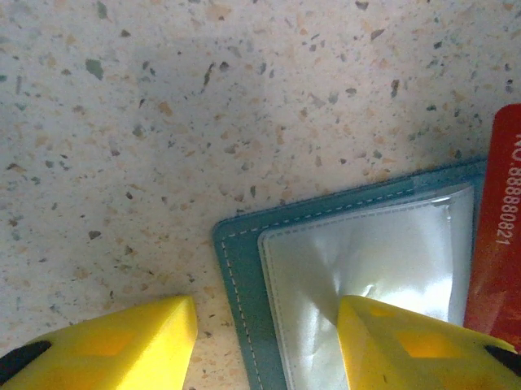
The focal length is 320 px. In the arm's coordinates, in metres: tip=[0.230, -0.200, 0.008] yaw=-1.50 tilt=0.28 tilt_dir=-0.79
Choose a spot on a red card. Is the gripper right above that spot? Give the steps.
Red card: at (498, 236)
Spot straight below the gripper: (263, 306)
Error right in the image ≈ 0.060 m
Error up in the image ≈ 0.025 m
Image right, in the arm's axes = (cos(yaw), sin(yaw)) = (cos(-1.50), sin(-1.50)) = (0.071, -0.997)
Image up, in the arm's axes = (-sin(yaw), cos(yaw)) = (0.997, 0.071)
Move = error right * image right + error up * image up = 0.060 * (0.071, -0.997) + 0.025 * (0.997, 0.071) = (0.029, -0.058) m
Goal = tip + move = (0.230, -0.200) + (0.029, -0.058) = (0.259, -0.258) m
Length of the move = sqrt(0.029^2 + (-0.058)^2) = 0.065 m
Lined up (within 0.02 m)? 0.065 >= 0.02, so no
